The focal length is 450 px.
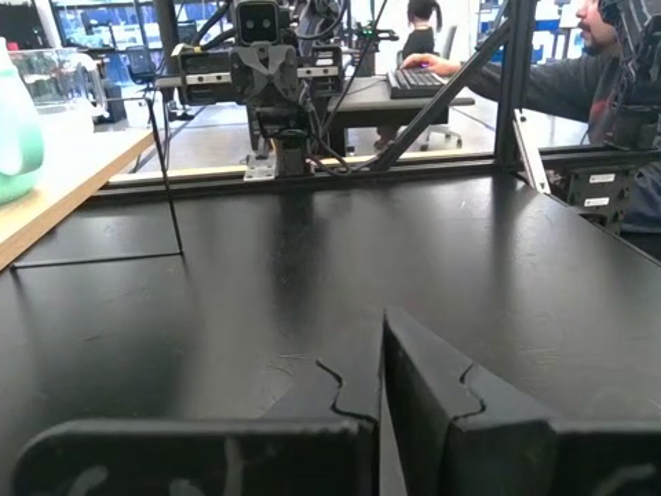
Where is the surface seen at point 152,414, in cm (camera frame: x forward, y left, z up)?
(31.2, 12.5, -11.6)

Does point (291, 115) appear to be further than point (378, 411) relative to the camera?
Yes

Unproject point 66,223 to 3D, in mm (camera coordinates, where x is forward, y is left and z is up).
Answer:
(659, 386, 35)

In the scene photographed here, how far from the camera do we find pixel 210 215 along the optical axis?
0.66 meters

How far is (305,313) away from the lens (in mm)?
412

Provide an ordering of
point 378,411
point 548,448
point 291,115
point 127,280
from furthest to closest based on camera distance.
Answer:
1. point 291,115
2. point 127,280
3. point 378,411
4. point 548,448

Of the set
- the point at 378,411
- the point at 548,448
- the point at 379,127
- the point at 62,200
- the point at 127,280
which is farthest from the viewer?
the point at 379,127

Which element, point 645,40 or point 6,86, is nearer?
point 6,86

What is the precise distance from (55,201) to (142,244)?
11.71 inches

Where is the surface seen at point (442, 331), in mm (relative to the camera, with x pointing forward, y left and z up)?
(375, -95, -71)

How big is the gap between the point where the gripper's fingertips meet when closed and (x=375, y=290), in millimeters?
336

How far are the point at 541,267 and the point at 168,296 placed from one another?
1.272 ft

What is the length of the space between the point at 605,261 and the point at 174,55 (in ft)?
1.72

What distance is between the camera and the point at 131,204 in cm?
72.4

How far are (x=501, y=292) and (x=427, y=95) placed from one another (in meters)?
0.87

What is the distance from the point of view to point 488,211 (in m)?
0.61

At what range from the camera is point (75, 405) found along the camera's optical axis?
324mm

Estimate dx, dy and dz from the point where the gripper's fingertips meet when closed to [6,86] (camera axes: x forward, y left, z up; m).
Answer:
(0.135, 0.188, 0.108)

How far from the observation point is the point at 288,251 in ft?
1.75

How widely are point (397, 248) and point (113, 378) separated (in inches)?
12.56

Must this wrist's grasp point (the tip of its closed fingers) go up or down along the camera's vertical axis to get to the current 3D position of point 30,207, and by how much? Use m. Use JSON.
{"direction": "up", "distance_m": 0.045}

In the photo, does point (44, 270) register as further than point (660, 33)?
No

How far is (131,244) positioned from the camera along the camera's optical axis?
57.8 cm

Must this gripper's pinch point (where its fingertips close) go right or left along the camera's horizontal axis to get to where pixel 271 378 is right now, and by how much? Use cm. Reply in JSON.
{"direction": "left", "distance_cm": 5.7}

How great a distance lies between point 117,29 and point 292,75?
4719 mm

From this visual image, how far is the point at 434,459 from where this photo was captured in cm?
6.4

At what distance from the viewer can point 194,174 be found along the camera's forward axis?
82.0cm
